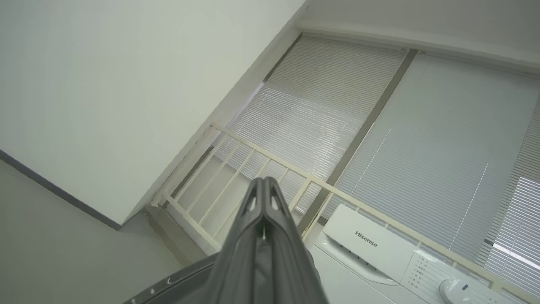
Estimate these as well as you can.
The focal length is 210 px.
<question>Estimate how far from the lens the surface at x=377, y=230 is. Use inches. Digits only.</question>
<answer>13.9</answer>
